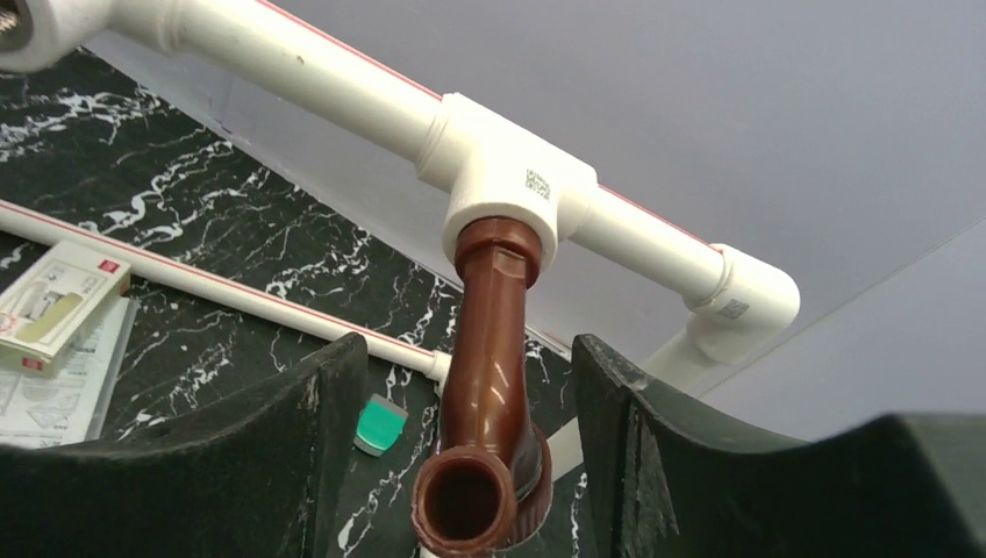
Q1. Estimate the distance between the fingertips and the brown faucet.
A1. 5.4cm

